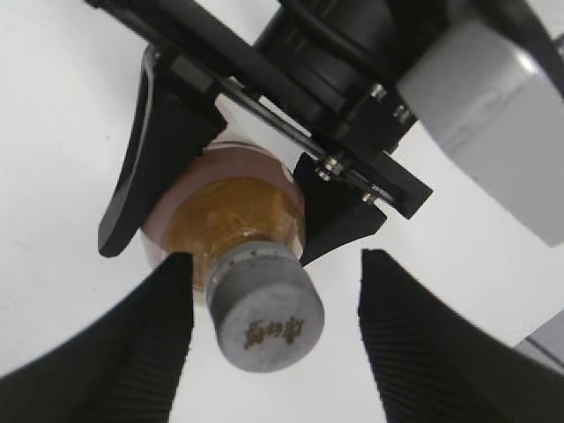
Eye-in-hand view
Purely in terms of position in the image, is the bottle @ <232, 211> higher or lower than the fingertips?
Higher.

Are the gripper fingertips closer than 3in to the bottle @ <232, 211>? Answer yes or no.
Yes.

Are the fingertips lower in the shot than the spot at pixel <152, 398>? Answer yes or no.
No.

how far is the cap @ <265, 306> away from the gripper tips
13mm.

